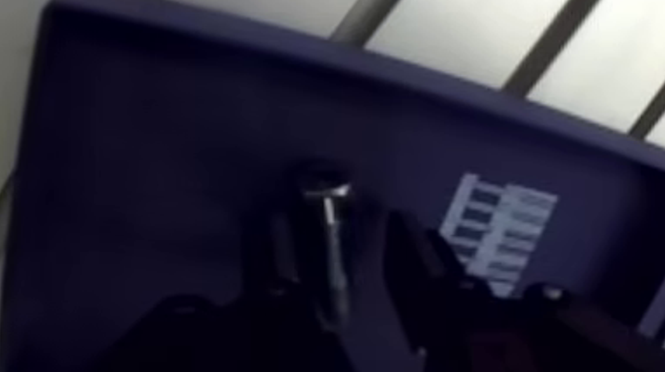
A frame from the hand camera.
| depth of the surface at 631,211 | 211 mm |
| depth of the surface at 376,13 | 173 mm |
| depth of the surface at 396,91 | 174 mm |
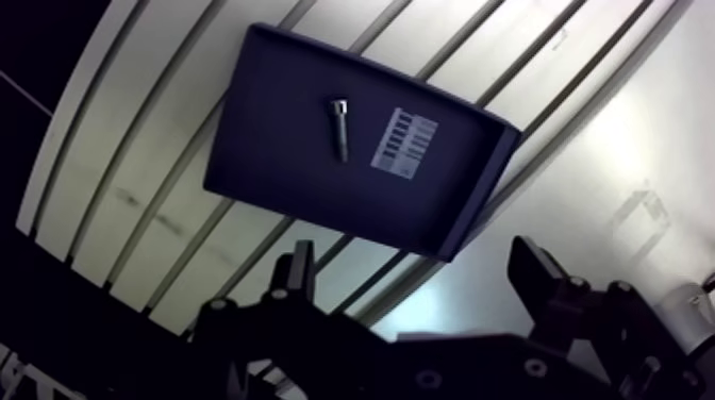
| depth of the surface at 516,313 | 393 mm |
| depth of the surface at 422,103 | 293 mm |
| depth of the surface at 129,233 | 339 mm |
